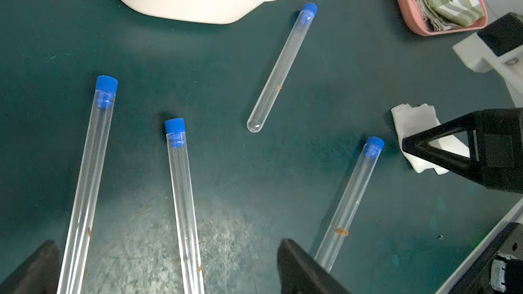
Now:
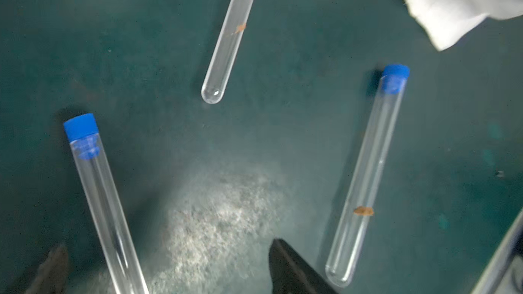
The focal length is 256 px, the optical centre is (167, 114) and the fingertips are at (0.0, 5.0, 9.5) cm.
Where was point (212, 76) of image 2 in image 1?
[255, 114]
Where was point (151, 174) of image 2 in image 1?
[207, 168]
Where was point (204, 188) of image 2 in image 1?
[239, 188]
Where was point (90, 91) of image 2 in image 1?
[179, 104]
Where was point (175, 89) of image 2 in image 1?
[230, 116]
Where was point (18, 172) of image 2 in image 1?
[132, 144]
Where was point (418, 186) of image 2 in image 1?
[381, 229]
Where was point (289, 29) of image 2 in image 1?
[308, 96]
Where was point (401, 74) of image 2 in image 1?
[378, 144]
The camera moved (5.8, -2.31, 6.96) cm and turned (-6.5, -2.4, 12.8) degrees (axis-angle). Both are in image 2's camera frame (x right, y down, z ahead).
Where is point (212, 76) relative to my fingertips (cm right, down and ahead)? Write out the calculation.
Same point in image 1: (255, 114)
Lens distortion: small
With the camera's turn undone = (255, 114) rotated by (6.5, 2.4, -12.8) degrees = (263, 64)
Disparity in x = 263 - 212 = 51 px
Pixels from centre = 263 - 167 = 96 px
Depth = (focal length · move right - pixels from centre · move ahead) / disparity = (256 · 5.8 - 96 · 6.96) / 51 = (1484.8 - 668.16) / 51 = 816.64 / 51 = 16.0 cm
Right of the camera ≈ 2.8 cm
Down from the camera ≈ -2.2 cm
From the fingertips = (right, down, depth) - fingertips = (2.8, -2.2, 16.0) - (0.0, 5.0, 9.5) = (2.8, -7.2, 6.5) cm
Between the fingers? no
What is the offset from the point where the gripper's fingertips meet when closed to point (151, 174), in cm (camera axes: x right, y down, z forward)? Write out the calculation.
Same point in image 1: (207, 168)
Lens distortion: small
With the camera's turn undone = (207, 168) rotated by (6.5, 2.4, -12.8) degrees = (225, 128)
Disparity in x = 225 - 151 = 74 px
Pixels from centre = 225 - 167 = 58 px
Depth = (focal length · move right - pixels from centre · move ahead) / disparity = (256 · 5.8 - 58 · 6.96) / 74 = (1484.8 - 403.68) / 74 = 1081.12 / 74 = 14.6 cm
Right of the camera ≈ -0.9 cm
Down from the camera ≈ 3.2 cm
From the fingertips = (right, down, depth) - fingertips = (-0.9, 3.2, 14.6) - (0.0, 5.0, 9.5) = (-0.9, -1.8, 5.1) cm
Between the fingers? no
